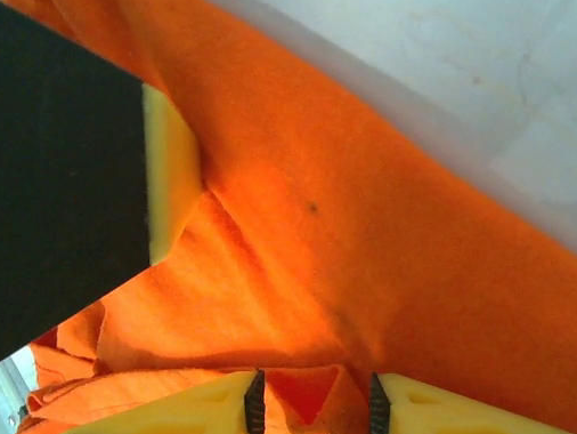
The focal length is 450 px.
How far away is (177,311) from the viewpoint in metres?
0.142

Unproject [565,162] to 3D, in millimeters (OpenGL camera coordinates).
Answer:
(44, 9, -68)

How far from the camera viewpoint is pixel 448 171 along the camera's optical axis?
8.0 cm

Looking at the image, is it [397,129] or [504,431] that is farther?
[397,129]

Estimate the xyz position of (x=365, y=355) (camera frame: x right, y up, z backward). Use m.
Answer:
(0.017, -0.030, -0.097)

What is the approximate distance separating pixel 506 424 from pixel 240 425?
0.137ft

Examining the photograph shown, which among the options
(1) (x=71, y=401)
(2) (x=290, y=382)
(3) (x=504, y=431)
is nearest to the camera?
(3) (x=504, y=431)

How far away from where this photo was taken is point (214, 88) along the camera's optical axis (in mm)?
106

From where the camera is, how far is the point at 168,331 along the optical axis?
147 millimetres

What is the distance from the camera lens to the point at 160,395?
0.150m

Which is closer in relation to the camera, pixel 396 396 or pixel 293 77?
pixel 396 396

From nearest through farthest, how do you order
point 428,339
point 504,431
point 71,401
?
point 504,431 < point 428,339 < point 71,401

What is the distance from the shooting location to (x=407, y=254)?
0.283 ft

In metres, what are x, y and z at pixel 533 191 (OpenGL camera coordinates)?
(0.041, 0.004, -0.073)

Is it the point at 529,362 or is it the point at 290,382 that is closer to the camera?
the point at 529,362

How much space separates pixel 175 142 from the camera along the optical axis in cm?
9.5

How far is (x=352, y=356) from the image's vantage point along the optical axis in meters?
0.099

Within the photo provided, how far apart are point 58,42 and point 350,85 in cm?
5.3

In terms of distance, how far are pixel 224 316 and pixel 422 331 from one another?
6.3 cm

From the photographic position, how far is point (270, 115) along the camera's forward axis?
0.100 metres

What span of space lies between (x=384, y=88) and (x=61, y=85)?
0.187 feet

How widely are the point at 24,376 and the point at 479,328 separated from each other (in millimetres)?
387

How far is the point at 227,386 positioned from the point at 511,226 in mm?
57
